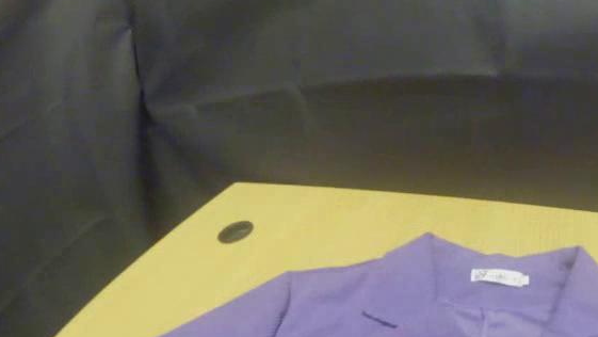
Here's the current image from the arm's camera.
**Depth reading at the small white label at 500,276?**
approximately 24.2 centimetres

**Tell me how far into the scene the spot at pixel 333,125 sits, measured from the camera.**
approximately 48.1 centimetres

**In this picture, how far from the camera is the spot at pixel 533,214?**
approximately 32.6 centimetres

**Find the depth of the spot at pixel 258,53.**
approximately 51.7 centimetres

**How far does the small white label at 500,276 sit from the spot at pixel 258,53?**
approximately 48.0 centimetres

